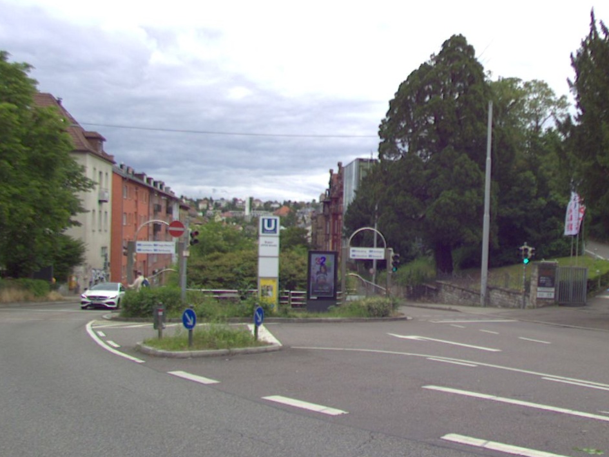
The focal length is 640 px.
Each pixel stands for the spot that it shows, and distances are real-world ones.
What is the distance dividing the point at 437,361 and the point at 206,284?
18.7 meters

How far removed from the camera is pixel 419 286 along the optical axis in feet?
179

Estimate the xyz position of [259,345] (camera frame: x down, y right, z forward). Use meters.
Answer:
(2.36, -0.90, 13.42)

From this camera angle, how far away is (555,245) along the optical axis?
49461mm

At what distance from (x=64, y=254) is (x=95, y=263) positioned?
927 centimetres

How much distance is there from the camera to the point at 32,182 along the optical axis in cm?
3446

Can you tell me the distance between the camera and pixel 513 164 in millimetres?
50486

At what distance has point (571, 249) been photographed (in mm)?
48950

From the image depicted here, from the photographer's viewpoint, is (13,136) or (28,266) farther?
(28,266)

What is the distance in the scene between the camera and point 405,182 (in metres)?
49.2

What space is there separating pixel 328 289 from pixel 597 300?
16803 millimetres

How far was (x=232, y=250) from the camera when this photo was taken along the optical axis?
32031 mm

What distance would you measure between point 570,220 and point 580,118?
84.5 ft

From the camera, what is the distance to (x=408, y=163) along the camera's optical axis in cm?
4893

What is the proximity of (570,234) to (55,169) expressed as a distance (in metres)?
34.8

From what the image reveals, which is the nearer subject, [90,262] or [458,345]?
[458,345]

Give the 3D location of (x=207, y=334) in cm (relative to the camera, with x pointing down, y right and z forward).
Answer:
(213, -196, 1343)

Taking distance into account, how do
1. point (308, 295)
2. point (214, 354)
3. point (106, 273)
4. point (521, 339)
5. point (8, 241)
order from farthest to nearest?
point (106, 273), point (8, 241), point (308, 295), point (521, 339), point (214, 354)

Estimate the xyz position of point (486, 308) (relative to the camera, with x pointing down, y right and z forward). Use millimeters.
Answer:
(4461, 10446, 35742)

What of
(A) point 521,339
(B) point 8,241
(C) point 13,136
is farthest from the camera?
(B) point 8,241

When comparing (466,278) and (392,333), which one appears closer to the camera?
(392,333)

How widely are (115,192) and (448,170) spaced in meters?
39.6

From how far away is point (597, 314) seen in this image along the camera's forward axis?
1130 inches
